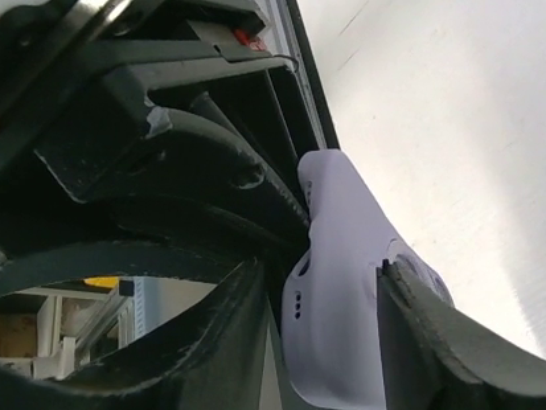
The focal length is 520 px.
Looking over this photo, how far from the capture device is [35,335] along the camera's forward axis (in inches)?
102.93

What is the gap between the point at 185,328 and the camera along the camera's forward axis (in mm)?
94

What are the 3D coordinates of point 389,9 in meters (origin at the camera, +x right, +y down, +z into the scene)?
(0.111, -0.186, 0.483)

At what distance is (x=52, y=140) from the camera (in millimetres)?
89

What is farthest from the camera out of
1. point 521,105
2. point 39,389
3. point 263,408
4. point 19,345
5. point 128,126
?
point 19,345

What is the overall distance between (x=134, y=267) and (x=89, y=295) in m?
2.743

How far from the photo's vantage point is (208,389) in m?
0.073

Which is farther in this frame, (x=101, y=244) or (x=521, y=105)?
(x=521, y=105)

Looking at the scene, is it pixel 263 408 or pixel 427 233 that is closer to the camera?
pixel 427 233

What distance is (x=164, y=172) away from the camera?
0.340 ft

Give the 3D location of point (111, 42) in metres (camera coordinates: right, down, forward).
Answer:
(-0.028, -0.028, 0.092)

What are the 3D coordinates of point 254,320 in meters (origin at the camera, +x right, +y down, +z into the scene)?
(-0.004, 0.026, 0.114)

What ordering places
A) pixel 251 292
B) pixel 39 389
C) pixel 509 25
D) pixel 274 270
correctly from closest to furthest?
pixel 39 389
pixel 251 292
pixel 274 270
pixel 509 25

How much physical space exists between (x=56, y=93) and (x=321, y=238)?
79 mm

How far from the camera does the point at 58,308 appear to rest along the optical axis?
260.6 cm

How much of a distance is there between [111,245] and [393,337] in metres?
0.066

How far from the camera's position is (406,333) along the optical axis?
0.310ft

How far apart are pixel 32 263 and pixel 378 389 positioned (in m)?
0.089

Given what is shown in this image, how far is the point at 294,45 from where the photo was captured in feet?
2.018

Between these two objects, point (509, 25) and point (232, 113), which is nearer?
point (232, 113)

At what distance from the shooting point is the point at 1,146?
0.293 ft
